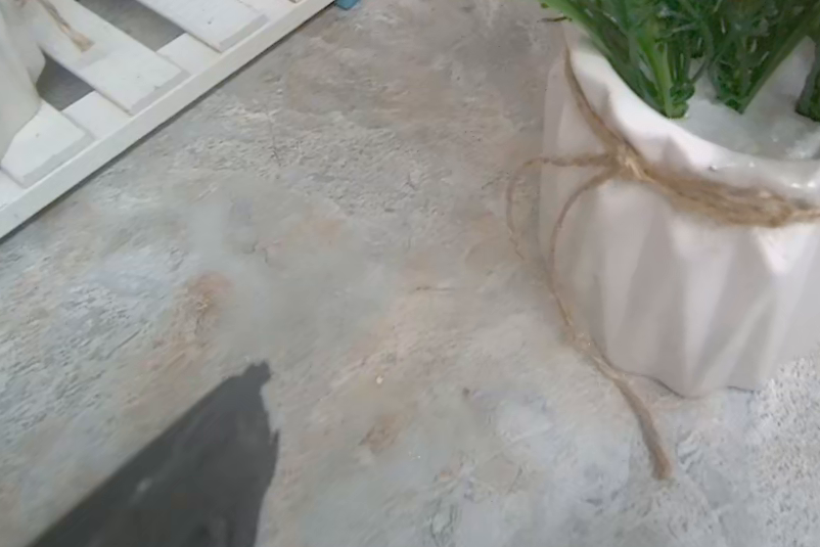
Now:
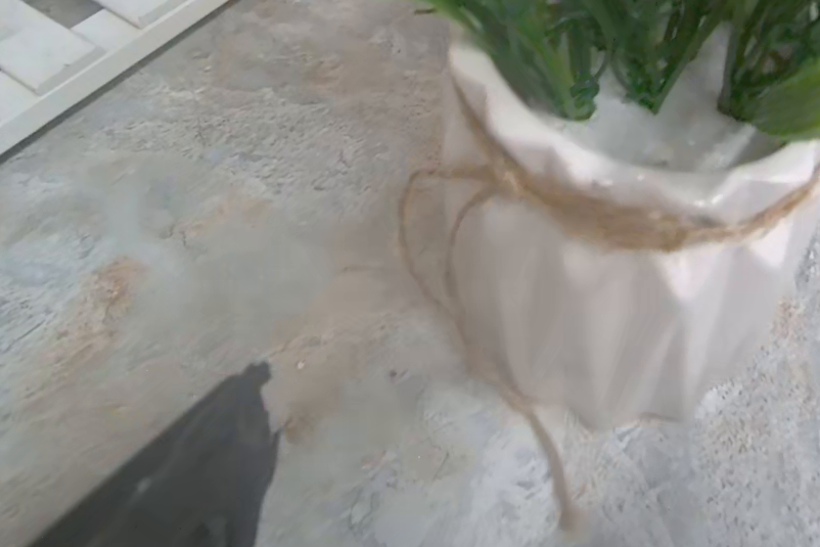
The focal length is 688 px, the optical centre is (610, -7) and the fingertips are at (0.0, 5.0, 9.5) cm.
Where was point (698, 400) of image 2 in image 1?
[757, 426]
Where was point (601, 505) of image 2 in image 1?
[667, 523]
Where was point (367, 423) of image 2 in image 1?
[444, 437]
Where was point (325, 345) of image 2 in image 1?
[401, 361]
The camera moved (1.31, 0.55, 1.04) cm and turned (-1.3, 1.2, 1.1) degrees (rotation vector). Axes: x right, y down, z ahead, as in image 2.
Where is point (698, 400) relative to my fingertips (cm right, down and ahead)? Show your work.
In image 1: (757, 426)
Lens distortion: small
With the camera's turn undone = (757, 426) rotated by (1.3, -1.2, -1.1) degrees = (748, 400)
Disparity in x = 748 − 698 = 50 px
Pixels from centre = 748 − 610 = 138 px
Depth = (focal length × move right − pixels from centre × move ahead) ÷ disparity = (688 × 1.31 − 138 × 1.04) ÷ 50 = (901.28 − 143.52) ÷ 50 = 757.76 ÷ 50 = 15.2 cm
Right of the camera ≈ 2.0 cm
Down from the camera ≈ 8.5 cm
From the fingertips = (right, down, depth) − fingertips = (2.0, 8.5, 15.2) − (0.0, 5.0, 9.5) = (2.0, 3.5, 5.7) cm
Between the fingers? no
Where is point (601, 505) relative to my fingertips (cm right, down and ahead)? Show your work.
In image 1: (667, 523)
Lens distortion: small
With the camera's turn undone = (667, 523) rotated by (1.3, -1.2, -1.1) degrees = (661, 497)
Disparity in x = 661 − 601 = 60 px
Pixels from centre = 661 − 610 = 51 px
Depth = (focal length × move right − pixels from centre × move ahead) ÷ disparity = (688 × 1.31 − 51 × 1.04) ÷ 60 = (901.28 − 53.04) ÷ 60 = 848.24 ÷ 60 = 14.1 cm
Right of the camera ≈ -0.2 cm
Down from the camera ≈ 9.8 cm
From the fingertips = (right, down, depth) − fingertips = (-0.2, 9.8, 14.1) − (0.0, 5.0, 9.5) = (-0.2, 4.8, 4.6) cm
Between the fingers? no
